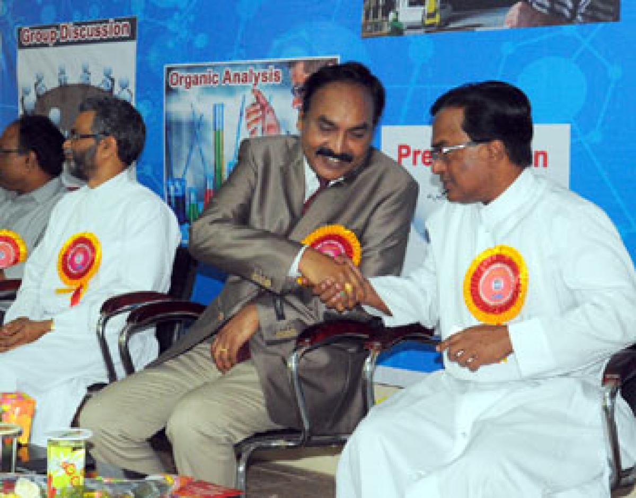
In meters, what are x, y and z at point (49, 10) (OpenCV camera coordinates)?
(-1.50, -1.33, 5.78)

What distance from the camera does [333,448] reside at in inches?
141

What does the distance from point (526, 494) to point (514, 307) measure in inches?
22.5

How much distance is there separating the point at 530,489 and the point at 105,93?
140 inches

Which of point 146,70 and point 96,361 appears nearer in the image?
point 96,361

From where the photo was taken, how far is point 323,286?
11.0 ft

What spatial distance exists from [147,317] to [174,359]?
20 centimetres

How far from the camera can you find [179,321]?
4.11m

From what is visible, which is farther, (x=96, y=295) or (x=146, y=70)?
(x=146, y=70)

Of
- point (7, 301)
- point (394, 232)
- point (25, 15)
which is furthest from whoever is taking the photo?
point (25, 15)

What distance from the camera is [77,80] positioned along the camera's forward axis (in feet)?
18.6

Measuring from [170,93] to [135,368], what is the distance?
65.7 inches

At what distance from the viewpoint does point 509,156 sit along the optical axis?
3.12 m

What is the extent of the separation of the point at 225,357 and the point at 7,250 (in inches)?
72.8

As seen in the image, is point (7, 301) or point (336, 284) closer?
point (336, 284)

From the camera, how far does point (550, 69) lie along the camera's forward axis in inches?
152

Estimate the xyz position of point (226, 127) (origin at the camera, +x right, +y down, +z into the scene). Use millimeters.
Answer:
(-443, -584, 4984)

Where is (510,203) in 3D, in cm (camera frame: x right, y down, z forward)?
(58, -14, 313)

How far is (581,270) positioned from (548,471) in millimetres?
564

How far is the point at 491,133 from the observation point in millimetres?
3094

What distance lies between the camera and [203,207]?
507cm

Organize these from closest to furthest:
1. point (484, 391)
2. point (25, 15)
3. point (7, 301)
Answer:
point (484, 391) < point (7, 301) < point (25, 15)

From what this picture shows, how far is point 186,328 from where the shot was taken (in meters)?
4.95
